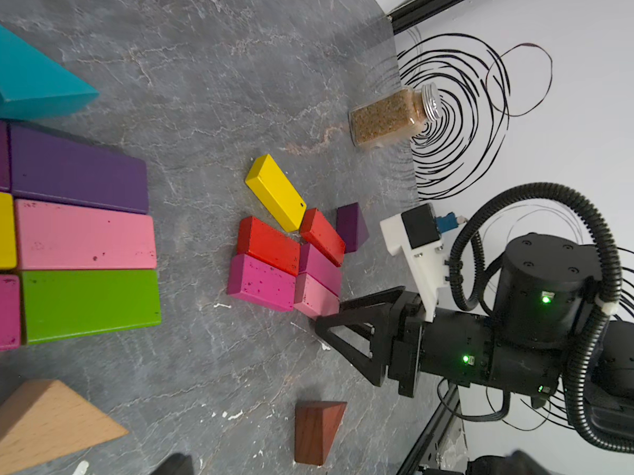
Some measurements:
Q: What's the camera depth reading for the rectangle at <6, 232>?
A: Roughly 158 millimeters.
Q: What's the camera depth reading for the spot at pixel <67, 287>?
A: Roughly 171 millimeters.
Q: What's the camera depth reading for the spot at pixel <69, 423>?
A: Roughly 147 millimeters.
Q: What's the camera depth reading for the tan wedge at <27, 432>?
A: Roughly 136 millimeters.
Q: What's the camera depth reading for the spot at pixel <105, 179>?
A: Roughly 195 millimeters.
Q: What's the camera depth reading for the spot at pixel <190, 129>?
A: Roughly 268 millimeters.
